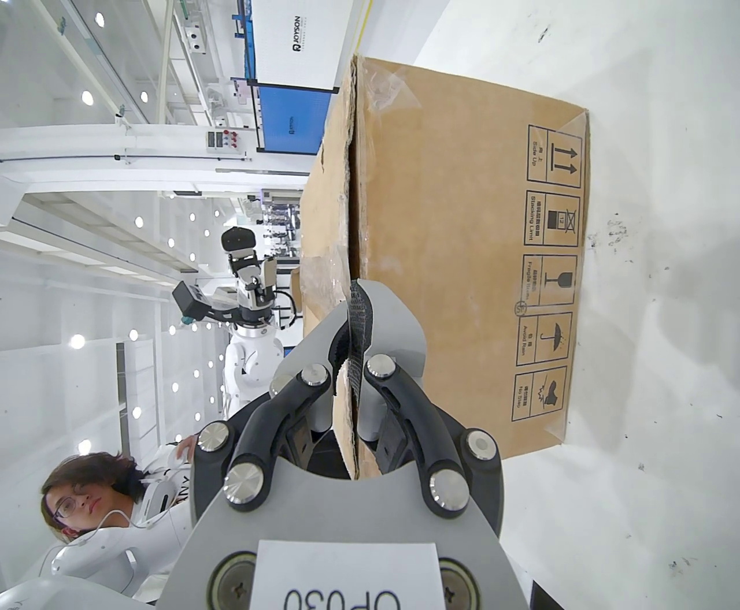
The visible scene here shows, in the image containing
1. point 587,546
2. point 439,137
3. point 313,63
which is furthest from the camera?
point 313,63

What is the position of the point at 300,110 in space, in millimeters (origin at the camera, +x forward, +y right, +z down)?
(3594, -736, -2503)

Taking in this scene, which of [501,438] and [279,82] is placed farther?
[279,82]

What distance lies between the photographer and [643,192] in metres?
0.141

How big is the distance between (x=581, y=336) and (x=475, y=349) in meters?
0.100

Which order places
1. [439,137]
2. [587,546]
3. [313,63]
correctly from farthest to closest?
[313,63] > [587,546] > [439,137]

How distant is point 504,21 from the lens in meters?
0.220

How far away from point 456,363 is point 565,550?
0.681 ft

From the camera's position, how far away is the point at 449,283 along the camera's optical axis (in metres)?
0.139

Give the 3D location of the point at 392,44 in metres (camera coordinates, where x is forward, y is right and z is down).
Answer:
(1.813, 0.262, -1.775)

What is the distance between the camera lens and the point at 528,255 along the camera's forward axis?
0.168 metres

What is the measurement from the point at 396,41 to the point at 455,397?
2.405 meters

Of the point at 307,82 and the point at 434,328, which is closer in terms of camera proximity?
the point at 434,328

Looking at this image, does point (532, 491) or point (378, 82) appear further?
point (532, 491)

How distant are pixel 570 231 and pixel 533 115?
0.254 ft

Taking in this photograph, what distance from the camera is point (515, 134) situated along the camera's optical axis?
0.146 meters

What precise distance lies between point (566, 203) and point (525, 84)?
121 mm

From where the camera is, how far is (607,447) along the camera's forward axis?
6.63 inches

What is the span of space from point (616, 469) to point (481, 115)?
23.1 cm

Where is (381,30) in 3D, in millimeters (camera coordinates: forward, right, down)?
(1960, 203, -2033)

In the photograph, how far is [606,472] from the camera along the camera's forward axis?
0.169 meters

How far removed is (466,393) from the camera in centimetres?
14.8

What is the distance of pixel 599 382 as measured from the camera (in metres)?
0.174
